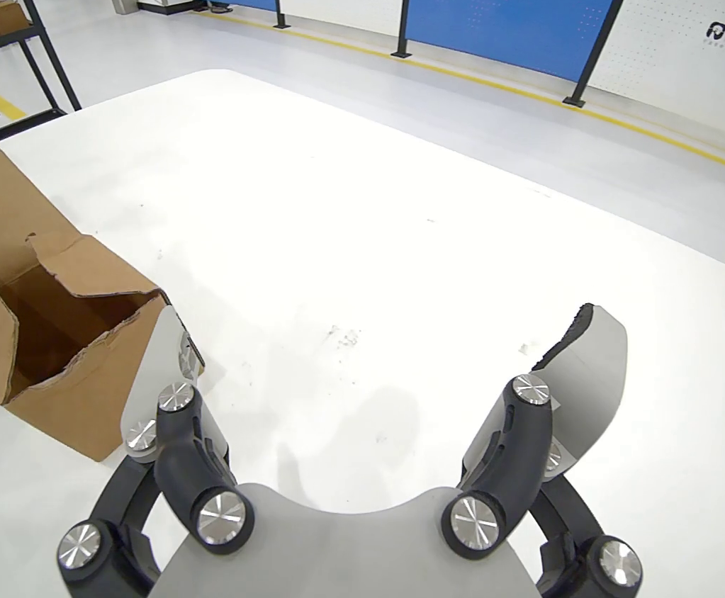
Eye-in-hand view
1. How far is point (681,78) from point (119,54) in metres?
3.94
2. From this vantage point, how far off is point (446,81) in metres?
2.39
3. Depth ordering question: point (119,54) in front of point (181,401) relative to the camera?
no
4. What is the direct line distance between point (625,40) and point (495,7) in metres?
0.85
5. I need to know if point (495,7) is closer than 4.2 m to the camera.
yes
